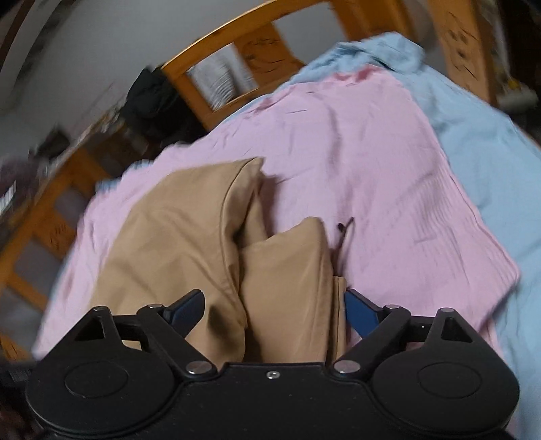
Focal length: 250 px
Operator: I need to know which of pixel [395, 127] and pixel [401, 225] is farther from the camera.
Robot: pixel [395, 127]
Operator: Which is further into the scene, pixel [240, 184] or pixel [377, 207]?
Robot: pixel [240, 184]
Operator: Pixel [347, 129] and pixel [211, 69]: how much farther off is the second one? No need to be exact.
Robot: 56 cm
